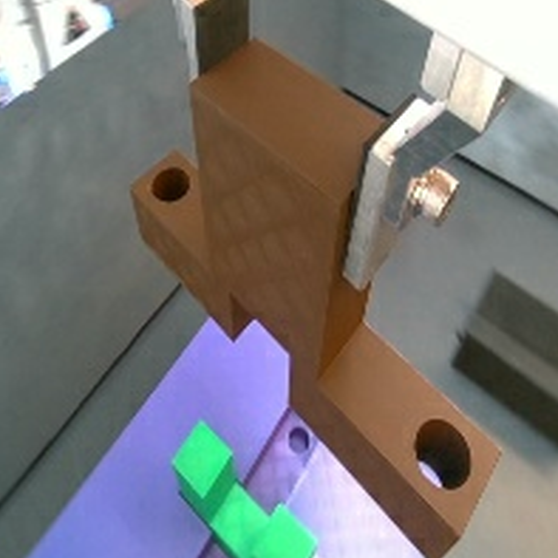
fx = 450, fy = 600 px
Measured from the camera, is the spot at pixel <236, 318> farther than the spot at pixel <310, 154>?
yep
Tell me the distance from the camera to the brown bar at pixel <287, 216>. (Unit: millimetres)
Around 139 millimeters.
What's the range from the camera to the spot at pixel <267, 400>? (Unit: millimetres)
It's 383 millimeters away.
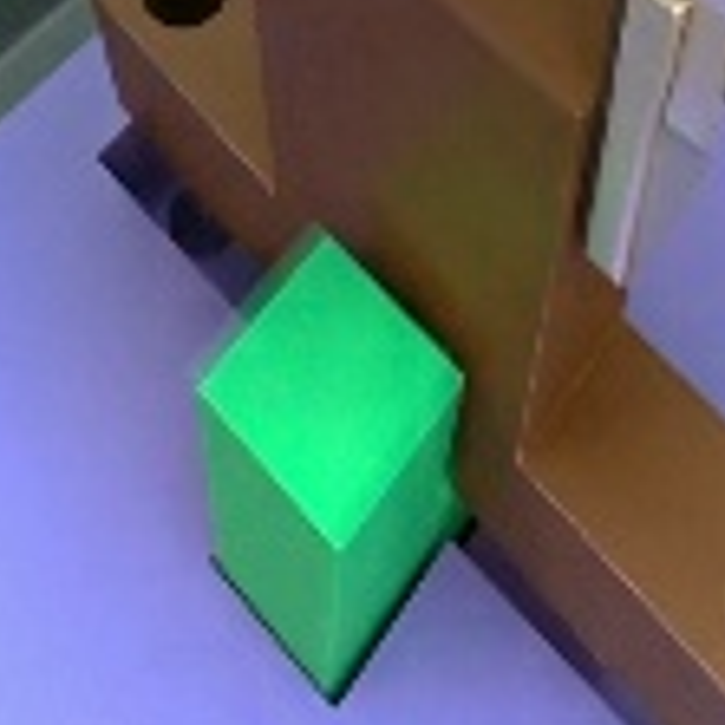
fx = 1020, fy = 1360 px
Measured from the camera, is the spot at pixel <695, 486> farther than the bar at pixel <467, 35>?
yep
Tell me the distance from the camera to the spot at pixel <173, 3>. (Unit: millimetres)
Around 231 millimeters.
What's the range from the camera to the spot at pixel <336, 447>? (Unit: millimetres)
It's 157 millimeters away.
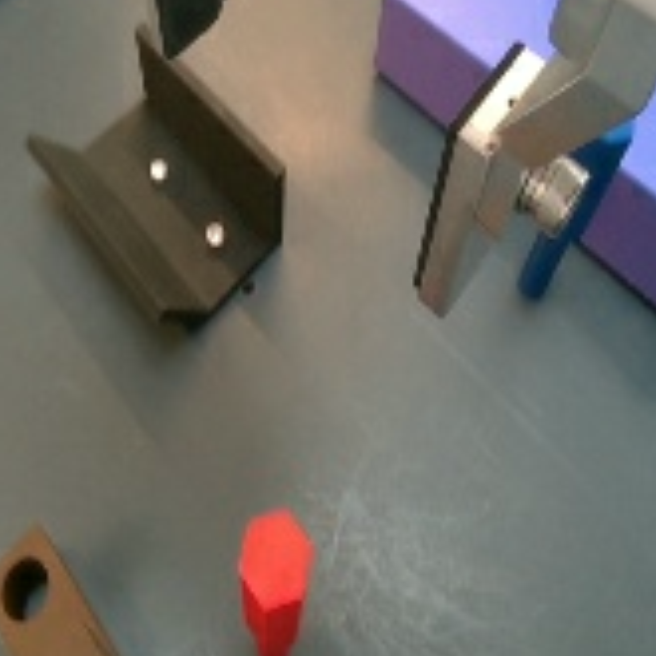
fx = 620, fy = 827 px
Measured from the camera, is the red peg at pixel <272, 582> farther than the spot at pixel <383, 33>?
nope
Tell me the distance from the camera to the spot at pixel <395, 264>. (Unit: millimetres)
Around 358 millimeters.
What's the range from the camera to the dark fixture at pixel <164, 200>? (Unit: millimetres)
It's 353 millimeters away.
